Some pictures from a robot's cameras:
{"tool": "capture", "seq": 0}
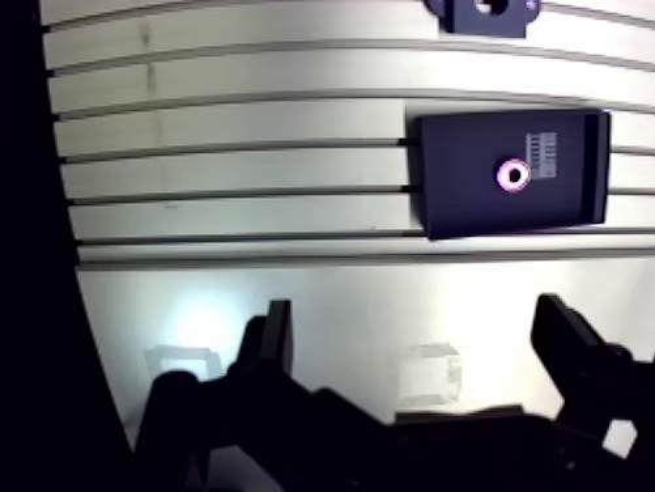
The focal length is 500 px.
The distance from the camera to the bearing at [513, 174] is 50 cm.
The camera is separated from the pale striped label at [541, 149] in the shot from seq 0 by 49 cm.
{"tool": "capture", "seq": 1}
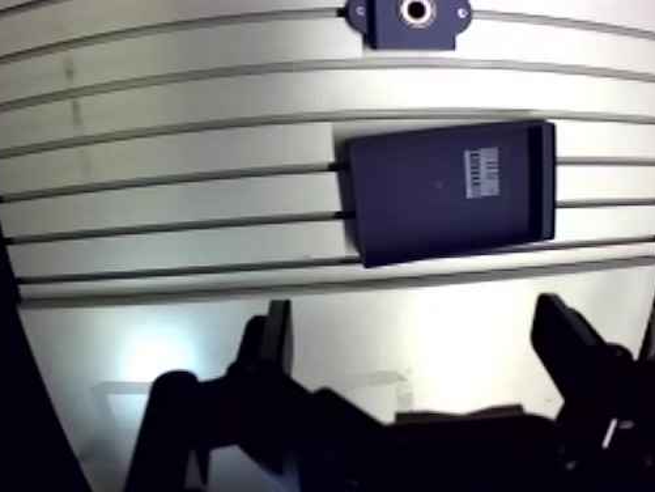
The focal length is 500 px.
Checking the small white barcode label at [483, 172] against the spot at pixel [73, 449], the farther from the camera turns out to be the spot at pixel [73, 449].
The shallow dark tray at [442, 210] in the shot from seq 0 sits 52 cm from the camera.
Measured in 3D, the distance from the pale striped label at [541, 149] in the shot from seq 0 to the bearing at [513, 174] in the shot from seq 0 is 4 cm.
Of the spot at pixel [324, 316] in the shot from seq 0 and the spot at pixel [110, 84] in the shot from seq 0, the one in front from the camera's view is the spot at pixel [110, 84] in the shot from seq 0.
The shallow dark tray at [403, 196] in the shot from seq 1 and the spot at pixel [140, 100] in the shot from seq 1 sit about 28 cm from each other.
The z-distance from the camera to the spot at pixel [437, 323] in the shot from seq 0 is 57 cm.
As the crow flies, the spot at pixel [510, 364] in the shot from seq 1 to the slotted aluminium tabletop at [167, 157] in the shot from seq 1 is 46 cm.
